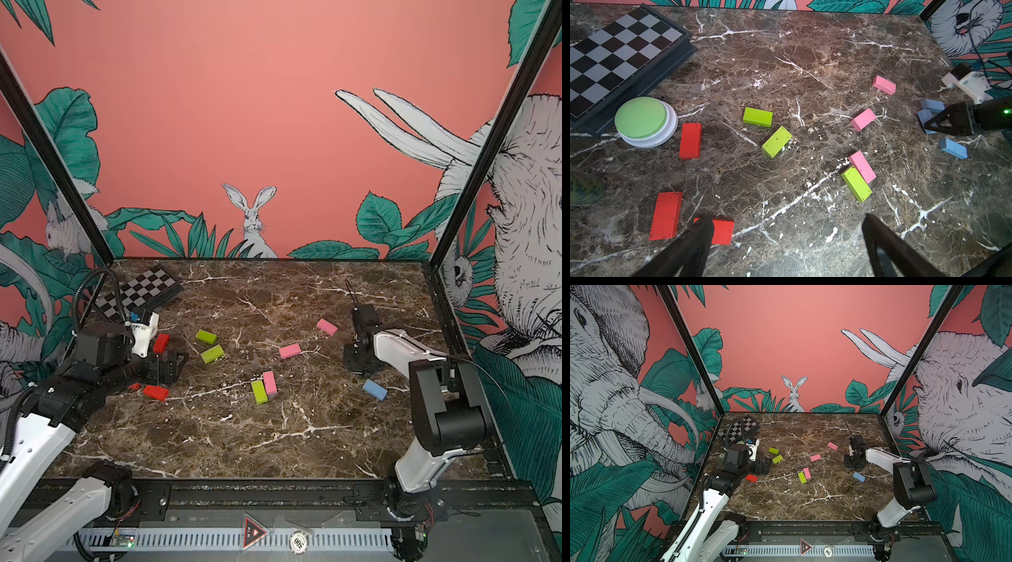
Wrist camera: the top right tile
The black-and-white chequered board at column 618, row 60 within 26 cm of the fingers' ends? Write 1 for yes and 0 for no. 0
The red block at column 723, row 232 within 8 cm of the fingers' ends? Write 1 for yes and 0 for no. 0
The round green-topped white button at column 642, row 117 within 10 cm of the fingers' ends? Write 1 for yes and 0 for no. 0
